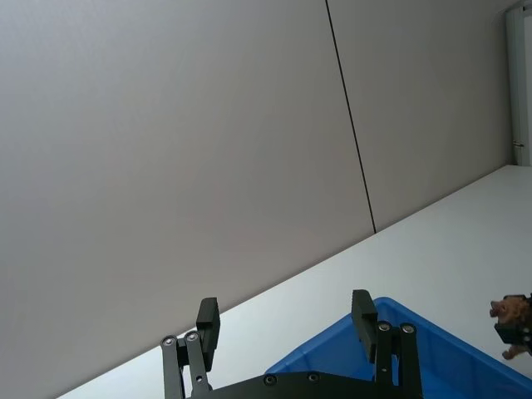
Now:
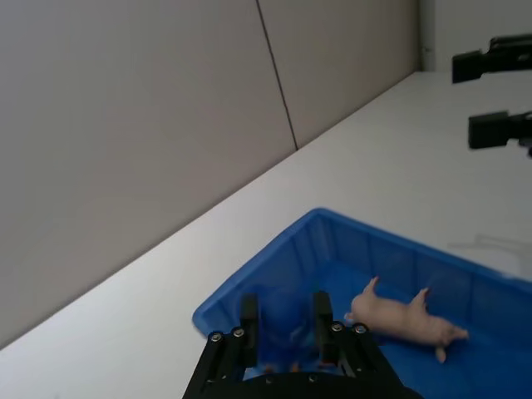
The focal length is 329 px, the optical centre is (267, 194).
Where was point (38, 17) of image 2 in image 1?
[185, 123]
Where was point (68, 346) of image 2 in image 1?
[158, 378]
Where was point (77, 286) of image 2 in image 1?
[171, 328]
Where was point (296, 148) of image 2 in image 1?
[374, 231]
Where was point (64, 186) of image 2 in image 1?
[177, 244]
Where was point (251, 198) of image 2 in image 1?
[326, 273]
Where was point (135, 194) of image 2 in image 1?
[228, 257]
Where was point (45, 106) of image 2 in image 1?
[177, 184]
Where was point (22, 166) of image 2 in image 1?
[153, 226]
